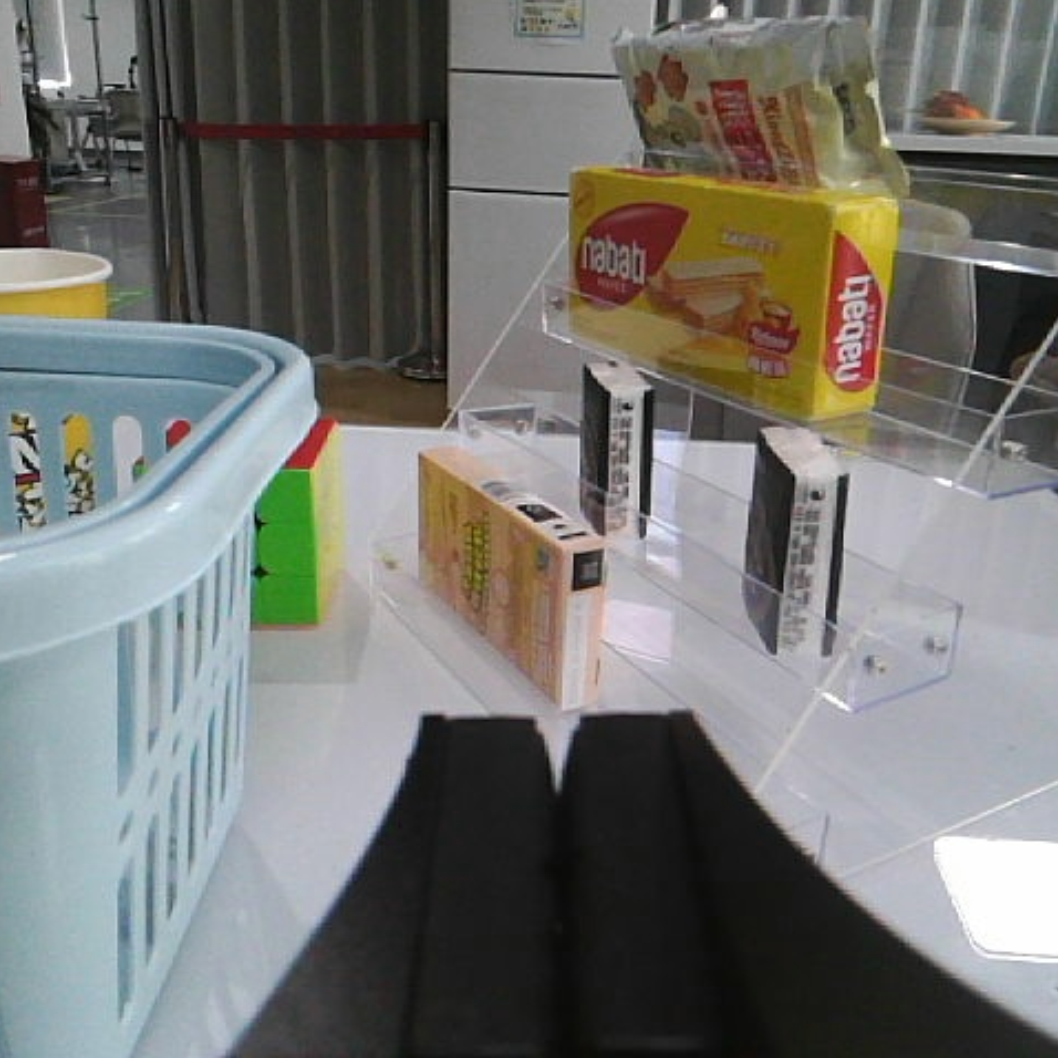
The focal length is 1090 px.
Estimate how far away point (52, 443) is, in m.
0.40
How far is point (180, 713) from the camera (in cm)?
31.6
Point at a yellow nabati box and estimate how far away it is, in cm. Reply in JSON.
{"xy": [731, 284], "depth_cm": 49.0}
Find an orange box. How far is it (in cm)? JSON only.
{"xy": [512, 569], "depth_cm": 51.9}
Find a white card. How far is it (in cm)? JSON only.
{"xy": [1032, 899], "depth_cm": 40.6}
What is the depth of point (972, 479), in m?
0.38
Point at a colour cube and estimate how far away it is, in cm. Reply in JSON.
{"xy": [297, 527], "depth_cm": 56.1}
